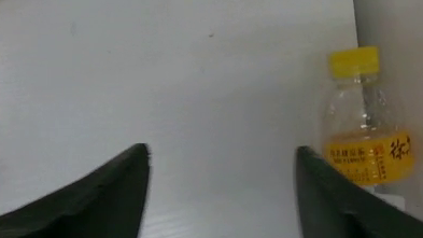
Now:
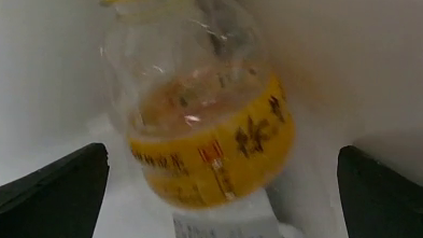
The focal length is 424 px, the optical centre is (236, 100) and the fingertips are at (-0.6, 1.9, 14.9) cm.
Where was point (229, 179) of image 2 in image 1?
[384, 167]
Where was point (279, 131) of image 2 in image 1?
[408, 153]
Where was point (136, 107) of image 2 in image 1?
[338, 124]
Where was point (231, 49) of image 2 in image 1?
[391, 110]
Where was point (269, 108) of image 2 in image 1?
[406, 140]
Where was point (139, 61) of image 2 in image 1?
[343, 105]
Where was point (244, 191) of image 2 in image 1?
[391, 177]
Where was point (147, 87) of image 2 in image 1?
[345, 117]
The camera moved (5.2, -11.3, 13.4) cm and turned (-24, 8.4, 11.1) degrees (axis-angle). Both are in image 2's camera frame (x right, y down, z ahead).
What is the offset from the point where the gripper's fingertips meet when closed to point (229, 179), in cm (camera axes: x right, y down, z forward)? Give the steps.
Same point in image 1: (384, 167)
Lens distortion: small
Without the rotation = (384, 167) rotated by (24, -8.4, -11.1) degrees = (313, -36)
Shift in y = -36 - 179 = -215 px
Pixels from centre = -36 - 100 = -136 px
Depth = (focal length * move down - pixels from centre * move ahead) / shift = (424 * (-11.3) - (-136) * 13.4) / (-215) = (-4791.2 - (-1822.4)) / (-215) = -2968.8 / (-215) = 13.8 cm
Right of the camera = (x - centre x) * depth / focal length = (229 - 236) * 13.8 / 424 = -0.2 cm
Down from the camera = (y - centre y) * depth / focal length = (179 - 100) * 13.8 / 424 = 2.6 cm
From the fingertips = (right, down, depth) - fingertips = (-0.2, 2.6, 13.8) - (-0.6, 1.9, 14.9) = (0.4, 0.7, -1.1) cm
If I closed now, would that point be between the fingertips? yes
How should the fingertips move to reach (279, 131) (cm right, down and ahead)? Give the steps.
Same point in image 1: (408, 153)
Lens distortion: small
Without the rotation = (408, 153) rotated by (24, -8.4, -11.1) degrees = (335, -55)
Shift in y = -55 - 131 = -186 px
Pixels from centre = -55 - 100 = -155 px
Depth = (focal length * move down - pixels from centre * move ahead) / shift = (424 * (-11.3) - (-155) * 13.4) / (-186) = (-4791.2 - (-2077)) / (-186) = -2714.2 / (-186) = 14.6 cm
Right of the camera = (x - centre x) * depth / focal length = (279 - 236) * 14.6 / 424 = 1.5 cm
Down from the camera = (y - centre y) * depth / focal length = (131 - 100) * 14.6 / 424 = 1.1 cm
From the fingertips = (right, down, depth) - fingertips = (1.5, 1.1, 14.6) - (-0.6, 1.9, 14.9) = (2.1, -0.8, -0.3) cm
If I closed now, would that point be between the fingertips? maybe
